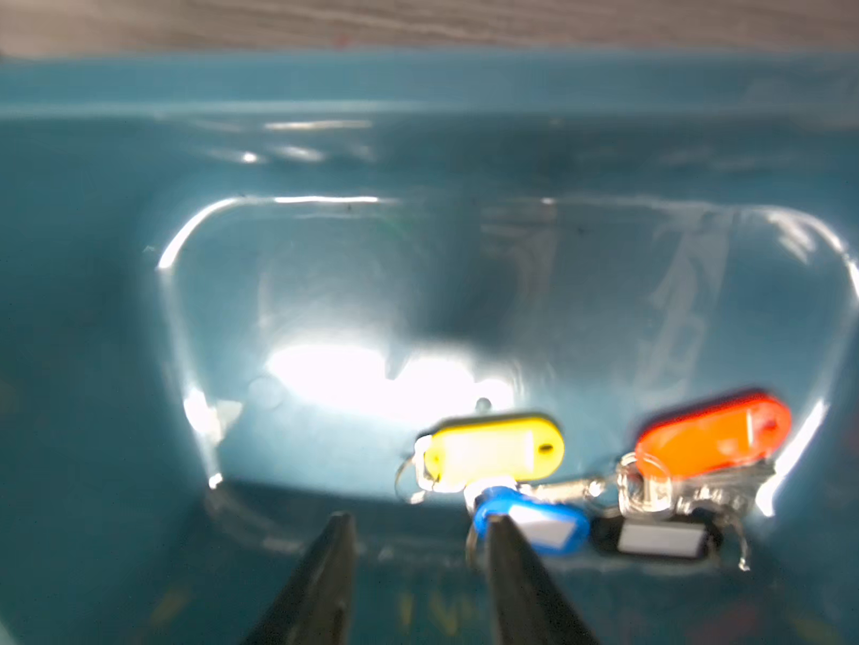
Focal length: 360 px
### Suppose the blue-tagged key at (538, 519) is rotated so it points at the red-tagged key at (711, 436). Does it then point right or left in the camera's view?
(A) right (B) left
(A) right

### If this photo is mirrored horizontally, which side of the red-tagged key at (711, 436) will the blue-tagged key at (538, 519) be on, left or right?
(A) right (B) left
(A) right

